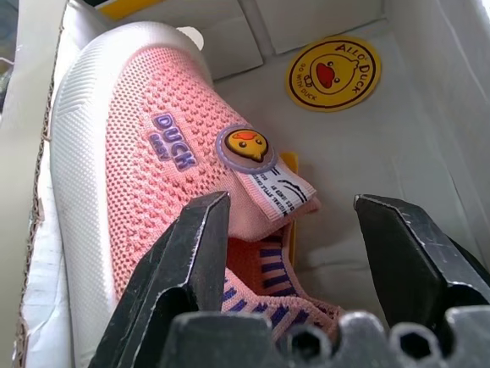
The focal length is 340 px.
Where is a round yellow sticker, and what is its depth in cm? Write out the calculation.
Pixel: (335, 71)
Opposite edges: (288, 90), (378, 57)
Apparent size = sqrt((378 - 288)^2 + (90 - 57)^2) = 96 px
Real size ≈ 4.7 cm
Depth = focal length * real size / apparent size = 340 * 4.7 / 96 = 16.6 cm
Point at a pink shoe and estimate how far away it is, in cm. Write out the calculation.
Pixel: (147, 141)
Opposite edges: (57, 209), (287, 169)
Apparent size = sqrt((287 - 57)^2 + (209 - 169)^2) = 233 px
Real size ≈ 7.6 cm
Depth = focal length * real size / apparent size = 340 * 7.6 / 233 = 11.1 cm
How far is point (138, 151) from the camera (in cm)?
11.2
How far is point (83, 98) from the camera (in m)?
0.112
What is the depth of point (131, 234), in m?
0.099
